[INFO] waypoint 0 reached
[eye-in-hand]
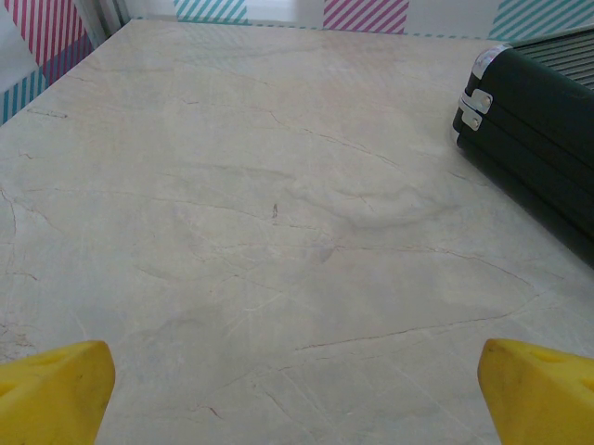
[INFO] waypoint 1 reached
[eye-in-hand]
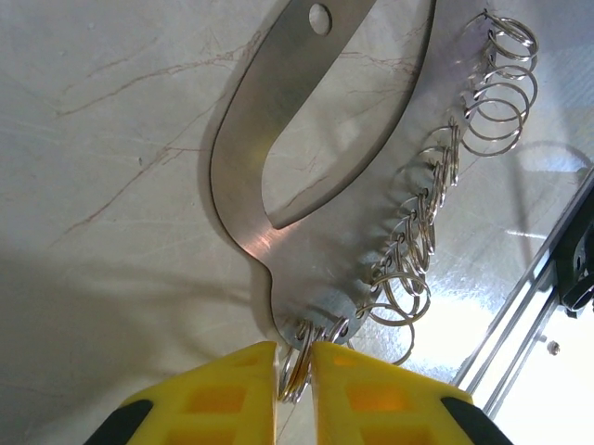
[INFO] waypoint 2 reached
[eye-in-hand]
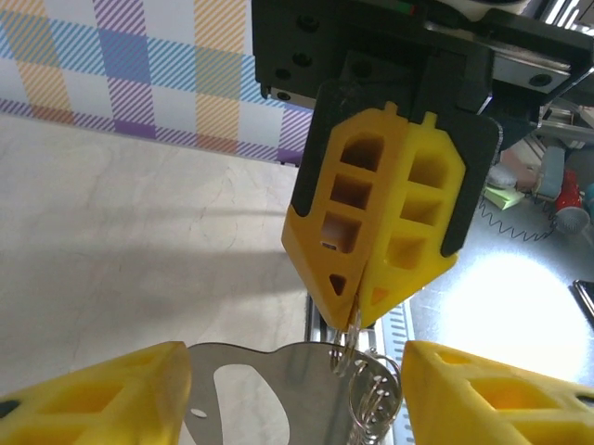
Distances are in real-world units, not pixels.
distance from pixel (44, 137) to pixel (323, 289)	73.3 cm
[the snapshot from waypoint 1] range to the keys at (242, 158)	9.0 cm
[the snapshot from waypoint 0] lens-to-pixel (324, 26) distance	40.4 cm
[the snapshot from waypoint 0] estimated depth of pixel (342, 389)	14.4 cm
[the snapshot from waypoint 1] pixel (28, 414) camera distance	6.9 cm
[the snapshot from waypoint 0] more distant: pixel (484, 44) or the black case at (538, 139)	pixel (484, 44)
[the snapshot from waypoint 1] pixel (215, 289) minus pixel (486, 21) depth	-6.1 cm
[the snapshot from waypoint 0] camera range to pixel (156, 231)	20.0 cm
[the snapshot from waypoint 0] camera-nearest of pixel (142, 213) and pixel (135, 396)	pixel (135, 396)
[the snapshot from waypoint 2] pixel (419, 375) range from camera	8.2 cm
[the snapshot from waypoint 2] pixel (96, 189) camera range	57.1 cm
